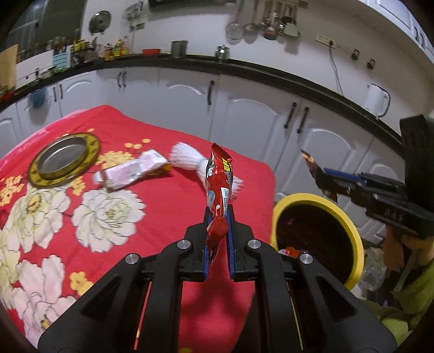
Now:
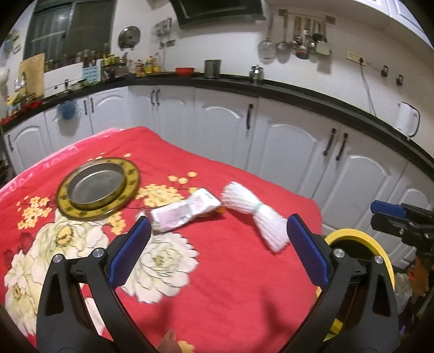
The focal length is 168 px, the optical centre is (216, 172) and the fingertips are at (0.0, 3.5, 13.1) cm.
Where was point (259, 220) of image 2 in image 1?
[202, 174]
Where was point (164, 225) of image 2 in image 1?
[117, 182]
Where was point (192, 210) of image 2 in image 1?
[141, 168]
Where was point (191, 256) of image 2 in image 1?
[139, 208]
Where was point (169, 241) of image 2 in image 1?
[121, 197]
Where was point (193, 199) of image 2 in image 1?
[143, 159]
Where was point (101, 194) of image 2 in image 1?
[65, 163]
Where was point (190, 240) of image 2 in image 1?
[140, 195]
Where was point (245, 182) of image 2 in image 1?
[192, 142]
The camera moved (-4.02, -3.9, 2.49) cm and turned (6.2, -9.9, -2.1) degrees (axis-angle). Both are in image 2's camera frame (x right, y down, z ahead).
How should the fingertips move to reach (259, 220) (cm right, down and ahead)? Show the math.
In image 1: (202, 174)
Lens distortion: too large to triangulate
Depth ≈ 22.8 cm
Right of the camera ≈ 6.2 cm
Down from the camera ≈ 6.9 cm
From the fingertips = (right, down, depth) - fingertips = (6.2, 6.9, 22.8) - (0.0, 3.5, 13.1) = (6.2, 3.4, 9.7) cm
Between the fingers? no
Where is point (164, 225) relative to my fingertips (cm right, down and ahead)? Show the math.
In image 1: (117, 182)
Lens distortion: too large to triangulate
Depth ≈ 22.1 cm
Right of the camera ≈ -7.4 cm
Down from the camera ≈ 7.5 cm
From the fingertips = (right, down, depth) - fingertips = (-7.4, 7.5, 22.1) - (0.0, 3.5, 13.1) = (-7.4, 4.0, 9.0) cm
Between the fingers? no
